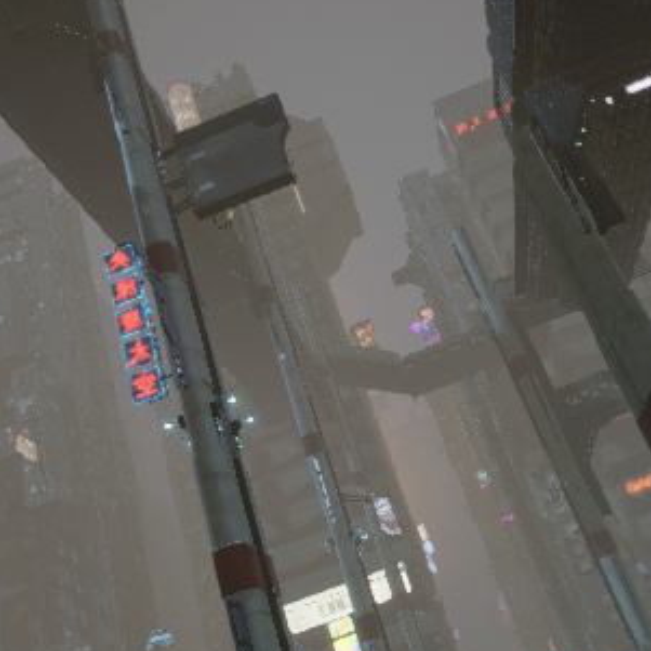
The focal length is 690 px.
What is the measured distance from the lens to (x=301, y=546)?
181 ft

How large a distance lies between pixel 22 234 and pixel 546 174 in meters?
77.2

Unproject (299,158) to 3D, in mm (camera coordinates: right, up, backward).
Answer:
(-2508, 17590, -80783)

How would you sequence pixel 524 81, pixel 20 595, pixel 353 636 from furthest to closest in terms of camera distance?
1. pixel 20 595
2. pixel 353 636
3. pixel 524 81

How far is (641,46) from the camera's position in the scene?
1999 centimetres

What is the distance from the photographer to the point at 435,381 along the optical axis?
5571 centimetres

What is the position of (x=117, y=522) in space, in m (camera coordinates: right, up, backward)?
(-21.05, -20.43, -69.98)

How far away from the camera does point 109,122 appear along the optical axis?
3259cm

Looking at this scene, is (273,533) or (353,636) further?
(273,533)

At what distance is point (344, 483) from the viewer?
191ft

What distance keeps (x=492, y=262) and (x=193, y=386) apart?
51.2 metres

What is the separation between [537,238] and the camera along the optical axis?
27.5 metres

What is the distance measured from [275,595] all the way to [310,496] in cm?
4375

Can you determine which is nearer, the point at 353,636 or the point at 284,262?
the point at 353,636

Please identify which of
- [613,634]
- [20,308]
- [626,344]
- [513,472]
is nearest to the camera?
[626,344]

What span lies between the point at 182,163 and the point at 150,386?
8.14 metres

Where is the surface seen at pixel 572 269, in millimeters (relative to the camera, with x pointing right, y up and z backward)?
(6455, 1358, -18037)

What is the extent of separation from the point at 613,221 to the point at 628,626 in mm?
18139

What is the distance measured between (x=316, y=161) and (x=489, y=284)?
4852 centimetres

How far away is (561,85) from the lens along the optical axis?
20.1m

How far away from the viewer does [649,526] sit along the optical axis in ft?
155

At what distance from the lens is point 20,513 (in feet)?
200
